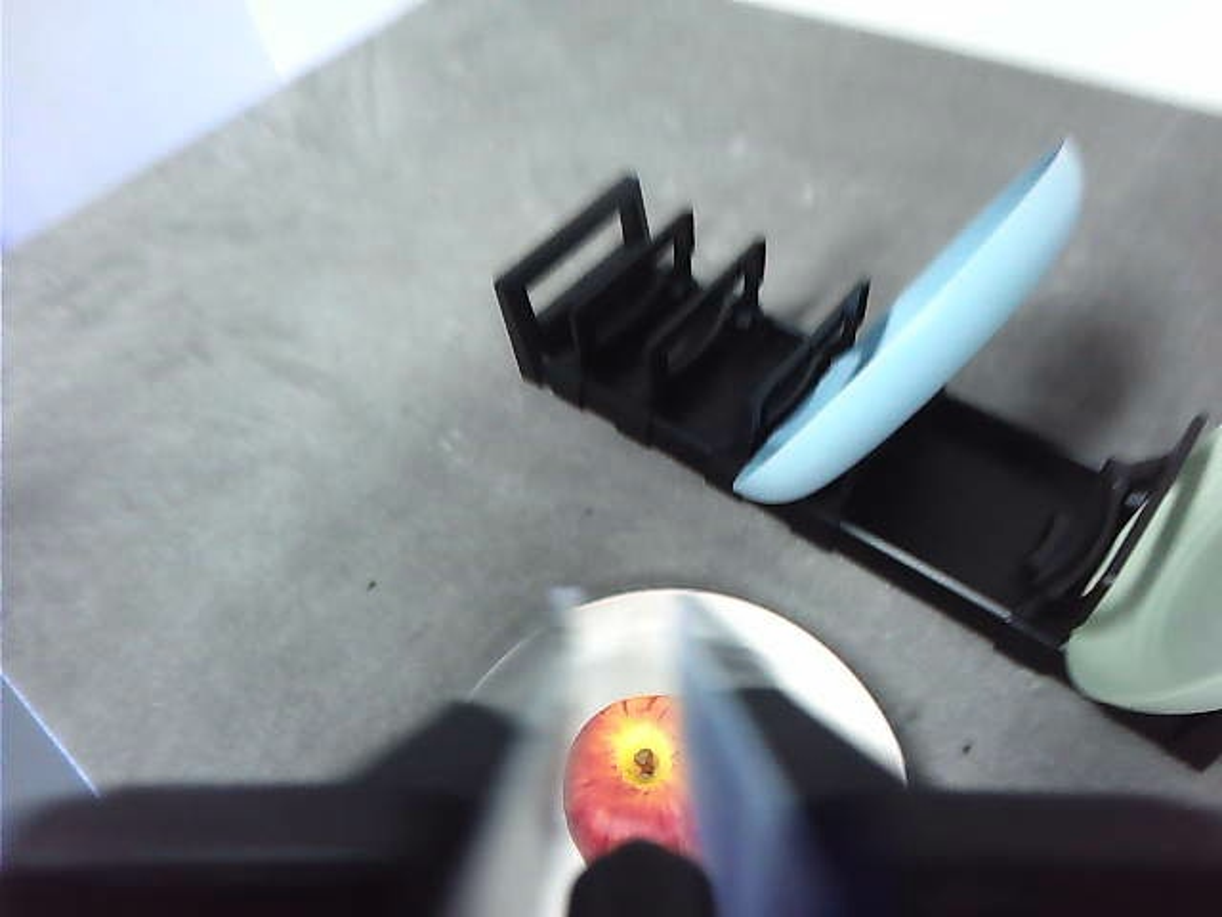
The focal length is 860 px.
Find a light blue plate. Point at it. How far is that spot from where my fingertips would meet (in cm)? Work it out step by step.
Where the fingertips would meet: pixel (625, 621), depth: about 13.4 cm
Light blue plate: pixel (948, 314), depth: about 29.9 cm
Ahead = object depth - fingertip depth = 29.9 - 13.4 = 16.5 cm
Right of the fingertips: about 11.2 cm
Down from the fingertips: about -7.5 cm
Total distance = sqrt(ahead^2 + right^2 + down^2) = sqrt(16.5^2 + 11.2^2 + (-7.5)^2) = 21.3 cm
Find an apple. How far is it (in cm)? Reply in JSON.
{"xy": [625, 774], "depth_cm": 31.9}
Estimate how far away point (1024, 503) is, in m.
0.44
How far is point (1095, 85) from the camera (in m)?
0.67
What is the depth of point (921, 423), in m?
0.47
